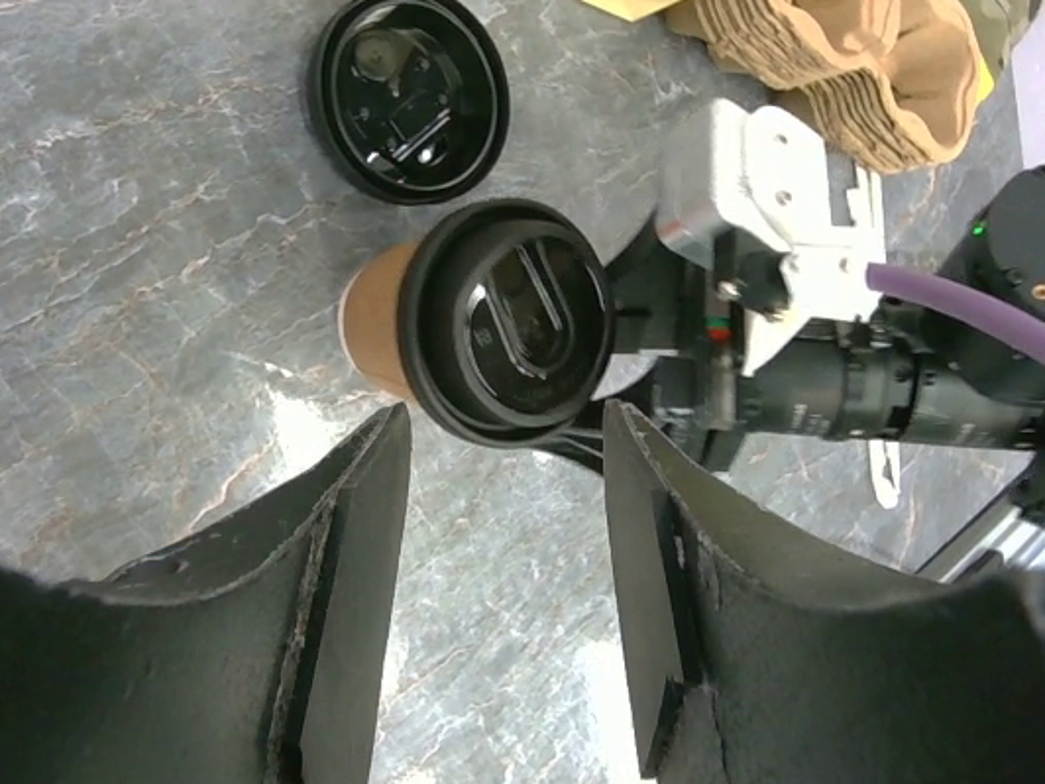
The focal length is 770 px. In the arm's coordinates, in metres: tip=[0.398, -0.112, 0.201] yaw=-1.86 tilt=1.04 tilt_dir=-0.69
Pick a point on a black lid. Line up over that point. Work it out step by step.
Black lid: at (407, 91)
Spot straight below the gripper: (242, 387)
Gap right in the image ≈ 0.064 m
Gap up in the image ≈ 0.126 m
Image right, in the arm's axes = (cos(yaw), sin(yaw)) = (cos(-1.86), sin(-1.86)) = (-0.285, -0.958)
Image up, in the arm's axes = (-sin(yaw), cos(yaw)) = (0.958, -0.285)
Move = gap right · image right + gap up · image up = 0.064 · (-0.285, -0.958) + 0.126 · (0.958, -0.285) = (0.102, -0.097) m
New position = tip + move = (0.398, -0.112) + (0.102, -0.097) = (0.500, -0.209) m
Length of the move = √(0.102² + (-0.097)²) = 0.141 m
Lined up to begin with (within 0.02 m)? 0.141 ≥ 0.02, so no
